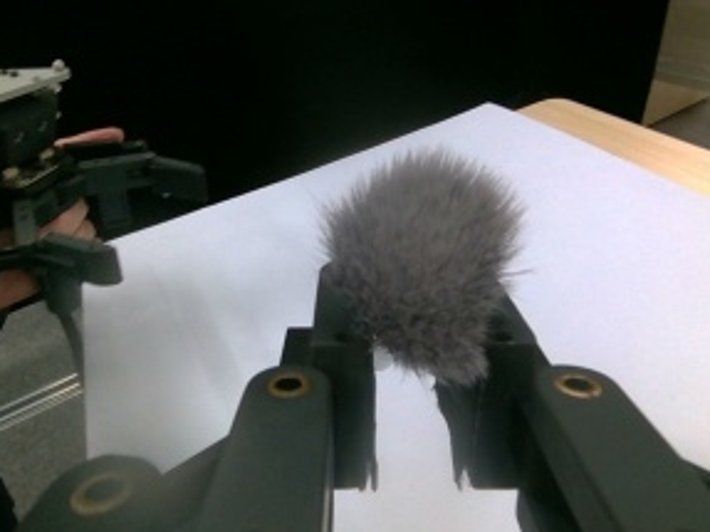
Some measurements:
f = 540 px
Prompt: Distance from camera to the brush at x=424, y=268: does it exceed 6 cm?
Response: Yes.

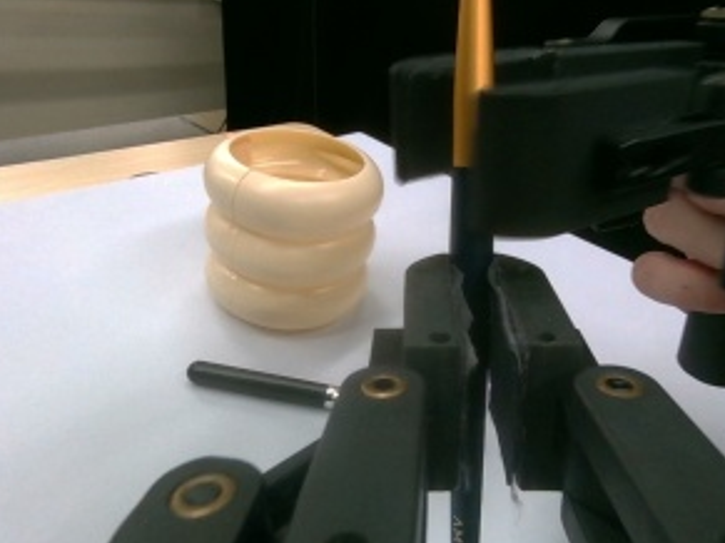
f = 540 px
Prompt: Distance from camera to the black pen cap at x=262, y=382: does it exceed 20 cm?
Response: Yes.

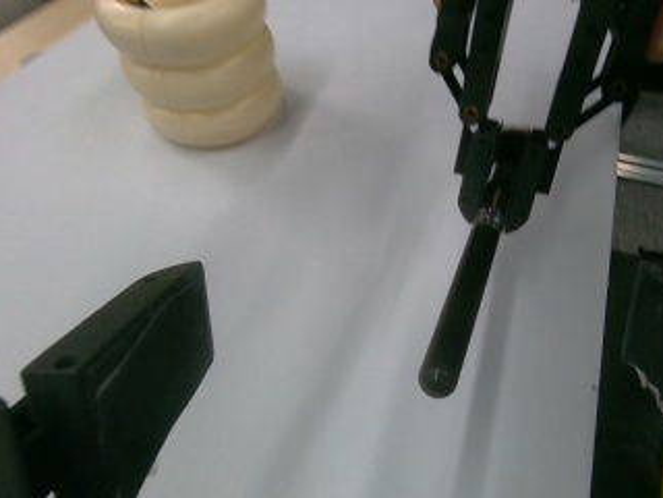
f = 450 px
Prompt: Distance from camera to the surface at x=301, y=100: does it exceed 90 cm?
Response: No.

